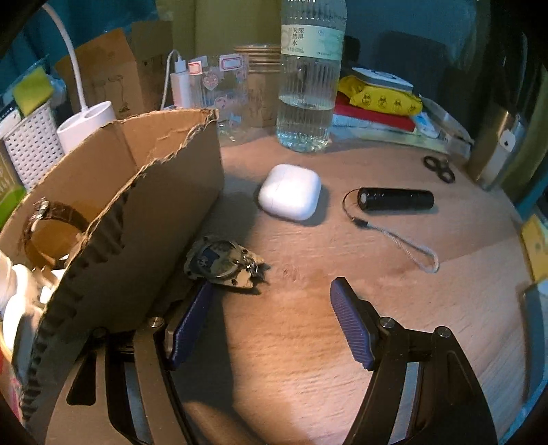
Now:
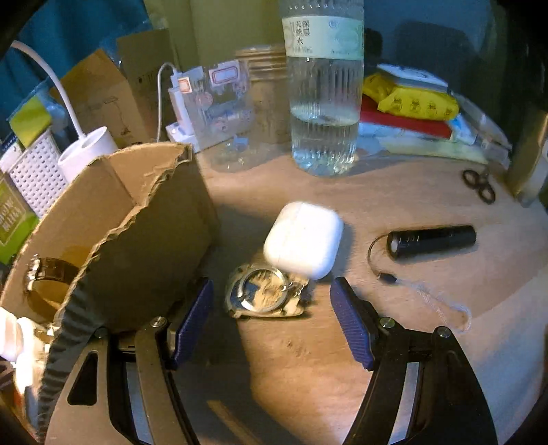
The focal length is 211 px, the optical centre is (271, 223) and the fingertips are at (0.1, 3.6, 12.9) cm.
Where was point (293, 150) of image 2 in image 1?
[278, 131]
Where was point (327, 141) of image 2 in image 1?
[307, 125]
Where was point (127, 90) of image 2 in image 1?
[133, 70]
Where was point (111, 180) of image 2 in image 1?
[119, 145]
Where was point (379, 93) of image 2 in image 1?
[352, 91]
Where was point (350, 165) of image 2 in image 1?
[325, 146]
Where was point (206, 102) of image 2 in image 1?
[212, 84]
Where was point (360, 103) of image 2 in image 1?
[335, 96]
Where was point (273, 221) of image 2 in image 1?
[263, 180]
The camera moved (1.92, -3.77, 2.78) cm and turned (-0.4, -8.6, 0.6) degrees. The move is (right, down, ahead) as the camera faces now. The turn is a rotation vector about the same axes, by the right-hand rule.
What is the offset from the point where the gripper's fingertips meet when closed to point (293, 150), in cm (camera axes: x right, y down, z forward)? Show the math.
Same point in image 1: (278, 131)
Lens distortion: too large to triangulate
Estimated depth: about 19.6 cm
Right of the camera: about 2.2 cm
Down from the camera: about -7.2 cm
Offset = (right, down, depth) - fingertips = (2.2, -7.2, 19.6) - (0.1, 3.6, 12.9) = (2.1, -10.8, 6.7) cm
Between the fingers? no
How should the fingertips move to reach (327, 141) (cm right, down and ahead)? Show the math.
Same point in image 1: (307, 125)
Lens distortion: too large to triangulate
Estimated depth: about 16.3 cm
Right of the camera: about 4.7 cm
Down from the camera: about -6.9 cm
Offset = (right, down, depth) - fingertips = (4.7, -6.9, 16.3) - (0.1, 3.6, 12.9) = (4.6, -10.5, 3.4) cm
Between the fingers? no
